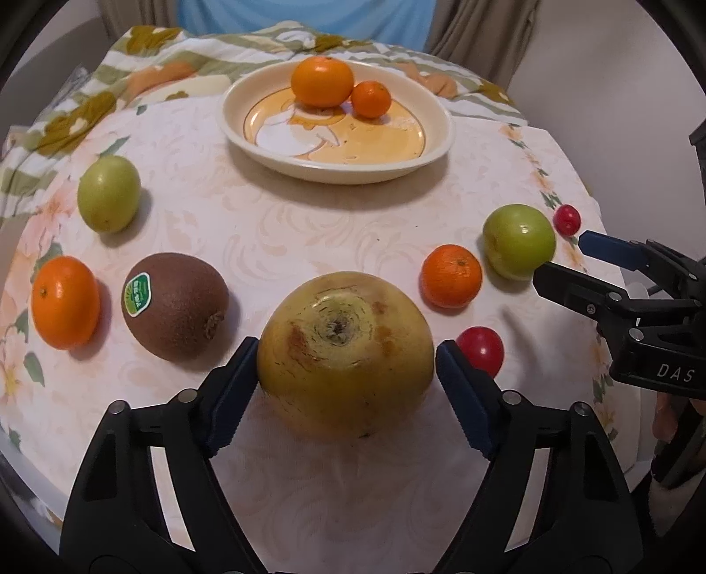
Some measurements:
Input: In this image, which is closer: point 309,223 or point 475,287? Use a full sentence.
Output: Comparing point 309,223 and point 475,287, the smaller distance from the camera belongs to point 475,287.
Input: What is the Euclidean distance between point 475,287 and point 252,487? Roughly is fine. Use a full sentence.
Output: The real-world distance between point 475,287 and point 252,487 is approximately 16 centimetres.
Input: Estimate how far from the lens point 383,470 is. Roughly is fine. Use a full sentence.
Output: Point 383,470 is at a depth of 11 centimetres.
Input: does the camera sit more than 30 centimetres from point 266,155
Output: Nope.
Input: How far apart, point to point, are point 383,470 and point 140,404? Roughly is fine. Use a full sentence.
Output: A string stretched from point 383,470 to point 140,404 would measure 14 centimetres.
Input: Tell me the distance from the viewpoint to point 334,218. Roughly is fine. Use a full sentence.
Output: Point 334,218 has a depth from the camera of 17 centimetres.
